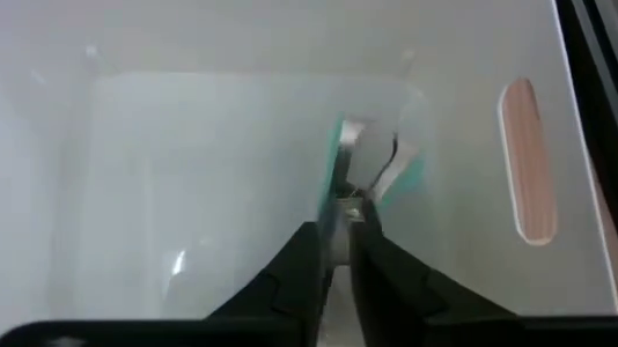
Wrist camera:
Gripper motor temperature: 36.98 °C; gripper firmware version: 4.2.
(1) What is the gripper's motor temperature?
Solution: The gripper's motor temperature is 36.98 °C.
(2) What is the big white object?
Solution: It is a white plastic bin.
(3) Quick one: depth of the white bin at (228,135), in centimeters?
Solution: 17.9cm
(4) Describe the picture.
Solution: A black gripper reaches into a white bin toward a small teal and metallic object, with a wood-coloured surface showing through a slot in the bin's side.
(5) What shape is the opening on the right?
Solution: It is a long, narrow slot with rounded ends.
